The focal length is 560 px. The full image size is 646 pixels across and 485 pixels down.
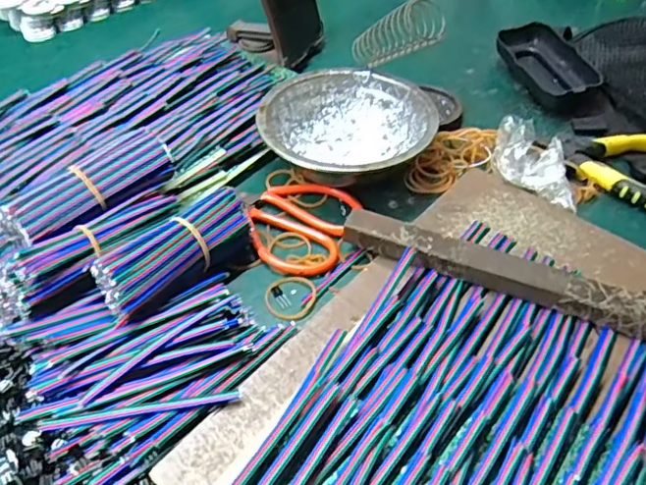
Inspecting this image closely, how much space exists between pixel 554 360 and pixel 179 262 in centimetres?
21.8

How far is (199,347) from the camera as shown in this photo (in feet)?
0.99

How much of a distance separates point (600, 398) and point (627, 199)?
7.06 inches

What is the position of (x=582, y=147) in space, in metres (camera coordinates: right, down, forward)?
(0.203, -0.074, 0.434)

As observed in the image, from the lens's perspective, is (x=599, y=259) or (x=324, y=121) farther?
(x=324, y=121)

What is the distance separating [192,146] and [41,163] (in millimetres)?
108

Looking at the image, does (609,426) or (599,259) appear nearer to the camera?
(609,426)

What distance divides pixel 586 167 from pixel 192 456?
338 millimetres

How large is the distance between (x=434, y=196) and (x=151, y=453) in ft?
0.83

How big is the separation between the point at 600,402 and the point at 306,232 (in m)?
0.20

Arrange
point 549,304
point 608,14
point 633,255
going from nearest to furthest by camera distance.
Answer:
point 549,304 < point 633,255 < point 608,14

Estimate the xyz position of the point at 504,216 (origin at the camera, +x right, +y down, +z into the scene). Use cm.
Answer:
(12.6, -1.8, 38.6)

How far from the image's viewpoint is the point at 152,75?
0.47 m

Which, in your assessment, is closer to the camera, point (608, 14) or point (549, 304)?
point (549, 304)

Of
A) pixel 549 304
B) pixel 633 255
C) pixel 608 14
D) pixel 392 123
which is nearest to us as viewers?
pixel 549 304

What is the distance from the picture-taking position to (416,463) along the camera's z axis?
0.26 m

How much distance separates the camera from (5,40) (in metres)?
0.57

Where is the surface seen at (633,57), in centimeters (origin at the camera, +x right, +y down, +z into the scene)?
(26.3, -15.7, 47.0)

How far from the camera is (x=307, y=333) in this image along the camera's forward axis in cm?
32.0

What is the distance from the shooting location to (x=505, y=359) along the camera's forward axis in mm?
301

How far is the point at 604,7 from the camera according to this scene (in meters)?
0.66

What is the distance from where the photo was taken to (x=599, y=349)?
0.31 metres

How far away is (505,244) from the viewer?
37.1 centimetres
